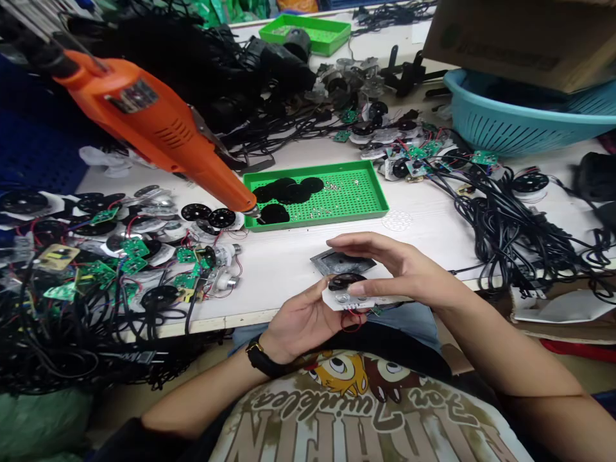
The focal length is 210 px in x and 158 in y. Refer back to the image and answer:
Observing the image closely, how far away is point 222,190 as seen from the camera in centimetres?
19.8

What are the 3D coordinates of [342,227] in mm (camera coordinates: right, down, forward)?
(63, -9, 368)

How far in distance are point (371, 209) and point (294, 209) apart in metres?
0.142

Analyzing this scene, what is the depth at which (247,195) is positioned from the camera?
23.1cm

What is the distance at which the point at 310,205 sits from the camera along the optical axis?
0.386m

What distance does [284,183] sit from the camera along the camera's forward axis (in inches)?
15.96

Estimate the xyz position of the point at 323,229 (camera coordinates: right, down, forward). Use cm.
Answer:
(2.8, -0.3, 36.8)

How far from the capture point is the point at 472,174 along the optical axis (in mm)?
367

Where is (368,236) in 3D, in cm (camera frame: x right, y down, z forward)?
(6.3, 0.7, 20.9)

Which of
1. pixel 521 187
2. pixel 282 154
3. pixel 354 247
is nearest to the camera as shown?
pixel 354 247

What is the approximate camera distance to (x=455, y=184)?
37.0 cm

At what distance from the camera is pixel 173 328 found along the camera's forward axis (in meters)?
0.327

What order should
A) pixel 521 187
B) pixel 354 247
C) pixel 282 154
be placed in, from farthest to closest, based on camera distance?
pixel 282 154, pixel 521 187, pixel 354 247

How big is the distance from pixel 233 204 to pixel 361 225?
0.736ft

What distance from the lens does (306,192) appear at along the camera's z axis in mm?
391

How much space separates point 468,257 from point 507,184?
0.214m

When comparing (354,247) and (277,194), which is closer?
(354,247)

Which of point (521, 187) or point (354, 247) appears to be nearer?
point (354, 247)

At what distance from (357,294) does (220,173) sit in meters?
0.186

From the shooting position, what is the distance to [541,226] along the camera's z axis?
0.270 meters

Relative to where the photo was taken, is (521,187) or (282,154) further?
(282,154)

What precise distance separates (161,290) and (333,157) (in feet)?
1.454

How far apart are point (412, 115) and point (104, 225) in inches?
25.14
